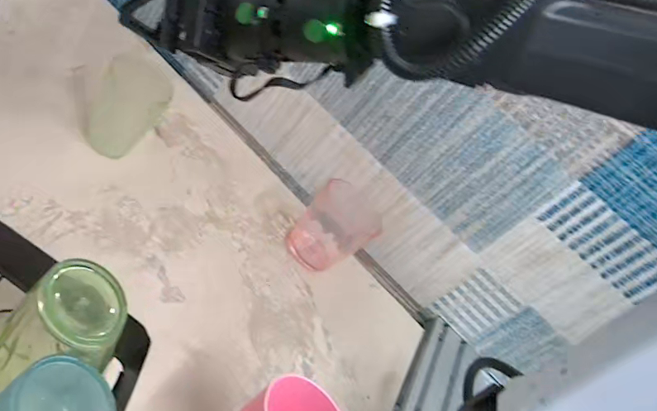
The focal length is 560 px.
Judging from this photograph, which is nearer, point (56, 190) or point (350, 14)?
point (350, 14)

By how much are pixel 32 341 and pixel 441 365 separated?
0.582 m

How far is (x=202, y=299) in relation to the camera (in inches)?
22.77

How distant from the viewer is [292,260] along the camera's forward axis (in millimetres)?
727

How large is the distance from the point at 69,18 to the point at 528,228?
662 millimetres

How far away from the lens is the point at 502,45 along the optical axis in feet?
1.252

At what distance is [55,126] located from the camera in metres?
0.579

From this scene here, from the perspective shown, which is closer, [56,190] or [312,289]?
[56,190]

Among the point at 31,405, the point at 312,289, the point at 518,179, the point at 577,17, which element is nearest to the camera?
the point at 31,405

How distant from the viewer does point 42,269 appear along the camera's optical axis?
15.78 inches

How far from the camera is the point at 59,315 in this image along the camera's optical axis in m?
0.325

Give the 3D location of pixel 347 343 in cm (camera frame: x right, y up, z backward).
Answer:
(1.3, -15.2, -69.8)

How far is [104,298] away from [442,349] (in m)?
0.566

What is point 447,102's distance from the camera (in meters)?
0.774

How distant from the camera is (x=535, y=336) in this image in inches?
33.20

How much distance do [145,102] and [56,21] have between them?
255 millimetres

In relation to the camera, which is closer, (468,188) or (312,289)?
(312,289)

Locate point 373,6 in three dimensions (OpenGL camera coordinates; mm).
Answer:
(24, 122, -385)

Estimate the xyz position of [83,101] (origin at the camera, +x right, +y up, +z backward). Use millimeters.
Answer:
(-304, 123, -641)

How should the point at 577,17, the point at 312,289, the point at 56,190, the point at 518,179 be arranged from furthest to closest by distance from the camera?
the point at 518,179 > the point at 312,289 > the point at 56,190 > the point at 577,17

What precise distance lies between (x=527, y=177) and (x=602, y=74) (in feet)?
1.312

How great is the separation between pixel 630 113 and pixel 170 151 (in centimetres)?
47.6

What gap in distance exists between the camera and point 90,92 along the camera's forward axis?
26.00 inches
